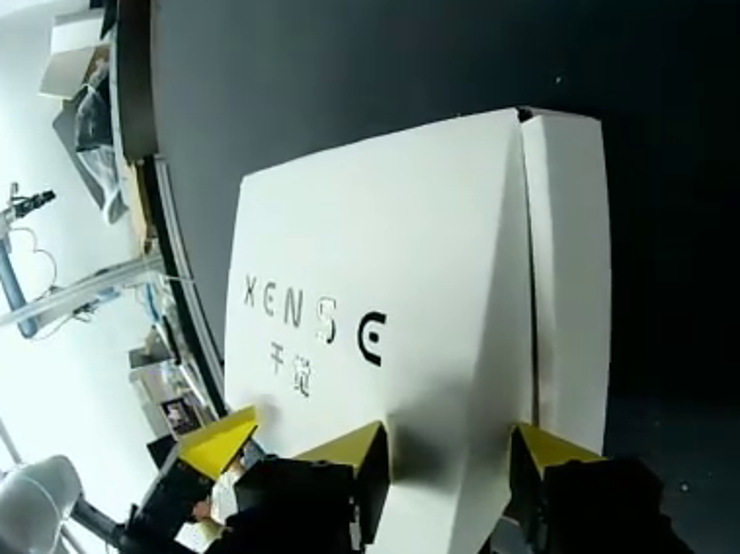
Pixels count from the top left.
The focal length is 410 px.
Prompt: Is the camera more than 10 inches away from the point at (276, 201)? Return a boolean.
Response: false

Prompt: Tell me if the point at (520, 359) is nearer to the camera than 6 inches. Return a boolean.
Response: true

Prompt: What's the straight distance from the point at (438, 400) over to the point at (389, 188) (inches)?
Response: 2.4 inches

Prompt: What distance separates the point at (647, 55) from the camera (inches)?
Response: 3.3 inches

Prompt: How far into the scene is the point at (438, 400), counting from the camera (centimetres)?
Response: 10.6 centimetres

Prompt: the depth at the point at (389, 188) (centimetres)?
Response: 11.9 centimetres

